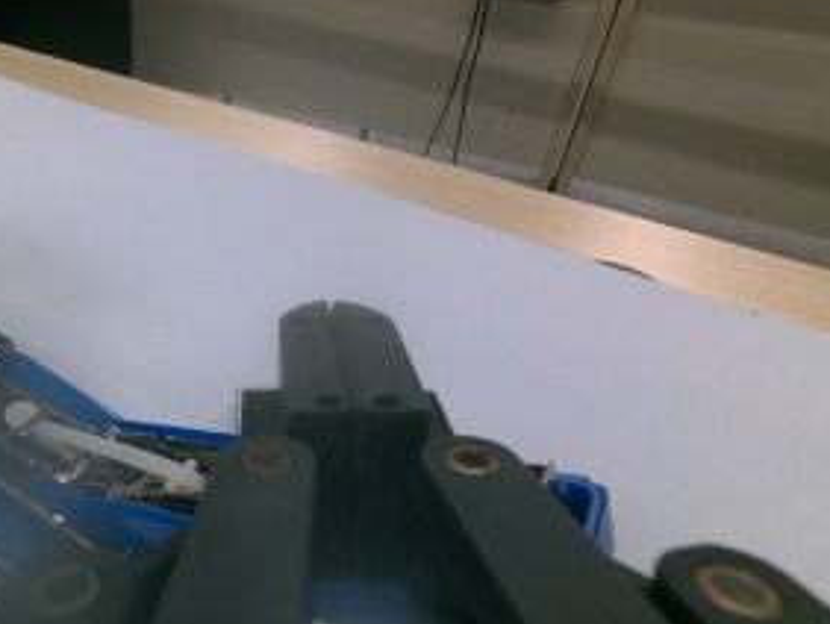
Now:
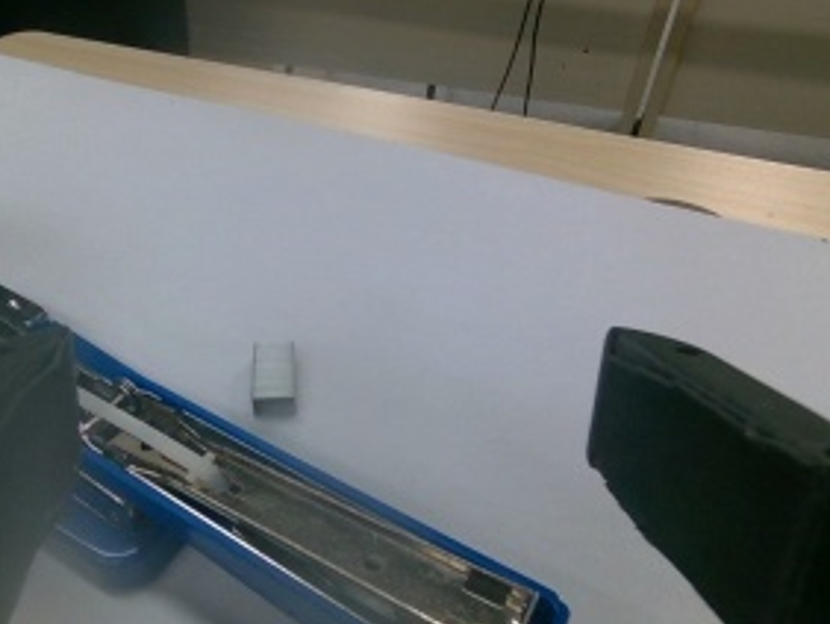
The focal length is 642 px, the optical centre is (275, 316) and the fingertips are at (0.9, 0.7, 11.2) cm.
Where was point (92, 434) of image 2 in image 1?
[83, 480]
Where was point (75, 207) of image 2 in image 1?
[37, 228]
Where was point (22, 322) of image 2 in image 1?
out of view
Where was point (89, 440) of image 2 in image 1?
[80, 487]
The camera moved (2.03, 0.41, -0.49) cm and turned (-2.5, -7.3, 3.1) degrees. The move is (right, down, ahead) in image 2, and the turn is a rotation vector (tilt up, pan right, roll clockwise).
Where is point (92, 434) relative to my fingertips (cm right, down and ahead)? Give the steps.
In image 1: (83, 480)
Lens distortion: small
Without the rotation = (83, 480) rotated by (2.5, 7.3, -3.1) degrees = (179, 454)
Parallax in x = 179 - 92 = 87 px
Pixels from centre = 179 - 275 = -96 px
Depth = (focal length * move right - pixels from centre * move ahead) / parallax = (642 * 2.03 - (-96) * (-0.49)) / 87 = (1303.26 - 47.04) / 87 = 1256.22 / 87 = 14.4 cm
Right of the camera = (x - centre x) * depth / focal length = (92 - 275) * 14.4 / 642 = -4.1 cm
Down from the camera = (y - centre y) * depth / focal length = (434 - 316) * 14.4 / 642 = 2.6 cm
Offset = (right, down, depth) - fingertips = (-4.1, 2.6, 14.4) - (0.9, 0.7, 11.2) = (-5.0, 1.9, 3.2) cm
Between the fingers? no
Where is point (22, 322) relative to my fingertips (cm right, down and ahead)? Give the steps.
In image 1: out of view, so can't triangulate
Depth by eye ~ 20.5 cm
Right of the camera = (x - centre x) * depth / focal length = (22 - 275) * 20.5 / 642 = -8.1 cm
Down from the camera = (y - centre y) * depth / focal length = (322 - 316) * 20.5 / 642 = 0.2 cm
Offset = (right, down, depth) - fingertips = (-8.1, 0.2, 20.5) - (0.9, 0.7, 11.2) = (-9.0, -0.5, 9.3) cm
Between the fingers? no
